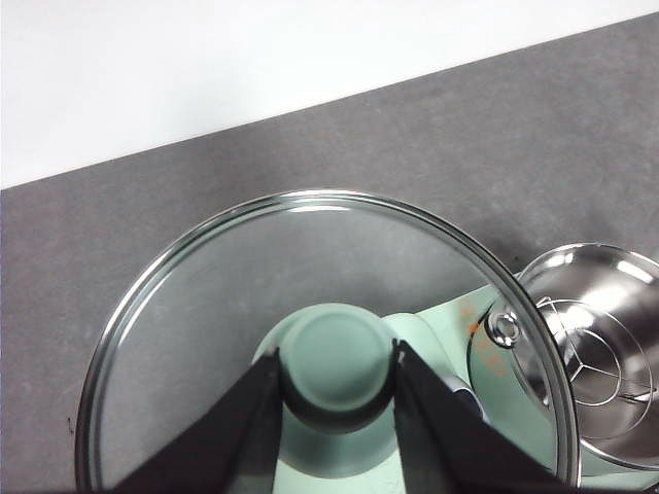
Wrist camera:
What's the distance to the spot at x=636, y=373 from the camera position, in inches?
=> 15.6 inches
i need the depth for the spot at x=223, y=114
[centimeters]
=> 55.4 centimeters
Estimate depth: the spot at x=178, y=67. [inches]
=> 18.7 inches
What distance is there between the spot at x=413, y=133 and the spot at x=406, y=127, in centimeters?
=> 1.3 centimeters
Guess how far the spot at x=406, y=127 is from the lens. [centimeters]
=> 59.0 centimeters
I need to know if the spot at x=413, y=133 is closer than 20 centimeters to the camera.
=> nope
